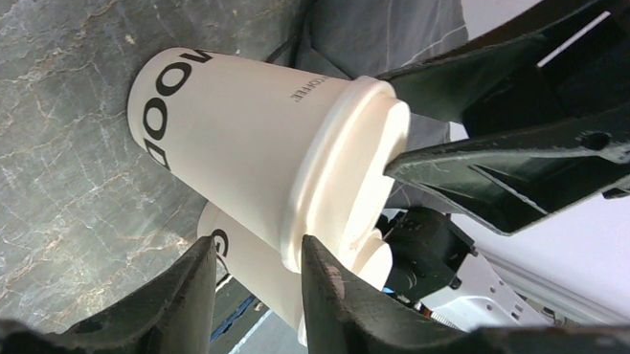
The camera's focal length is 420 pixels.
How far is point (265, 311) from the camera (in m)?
0.469
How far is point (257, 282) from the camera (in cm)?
27.0
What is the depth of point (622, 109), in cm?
16.2
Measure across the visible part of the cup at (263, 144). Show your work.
Real size ≈ 7.2 cm
Edges: (249, 230), (276, 66)
Size in the image = √((276 − 249)² + (230 − 66)²) = 166 px
